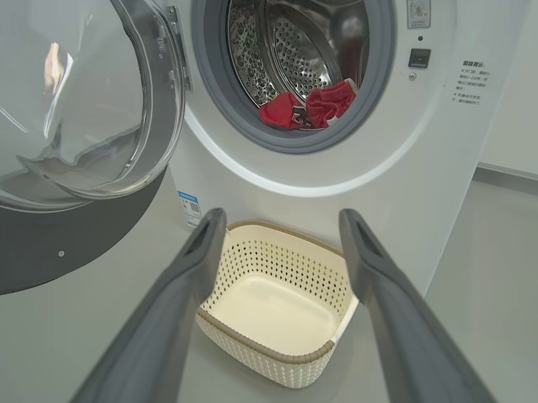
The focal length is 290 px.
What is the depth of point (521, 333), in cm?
49.1
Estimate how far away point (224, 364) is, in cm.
46.6
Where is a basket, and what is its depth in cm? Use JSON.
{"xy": [277, 309], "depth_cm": 54.4}
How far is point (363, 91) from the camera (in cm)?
36.7
